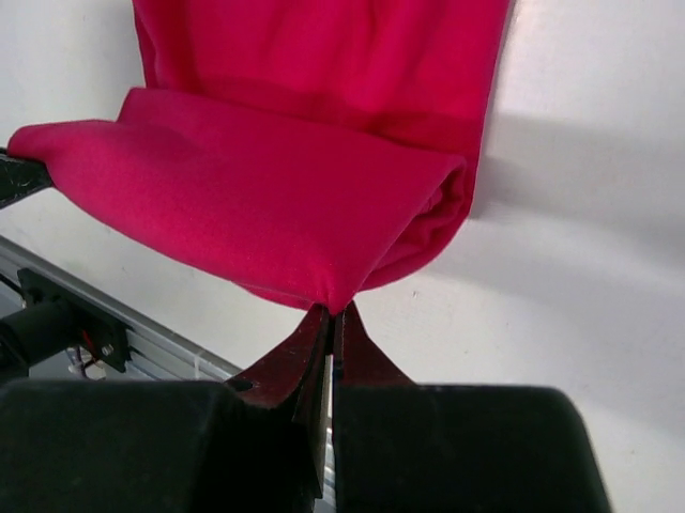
The estimated depth of the shirt at pixel x=268, y=204 from the camera is 6.3 in.
The camera is separated from the surface at x=152, y=162 by 7.4 in.
Measured from the camera, the surface at x=610, y=26 is 6.3 in away.
In this image, the depth of the surface at x=611, y=262 is roughly 7.5 in.
The surface at x=350, y=230 has a depth from the camera of 5.9 in.
The distance between the lens and the surface at x=191, y=98 is 10.0 in.
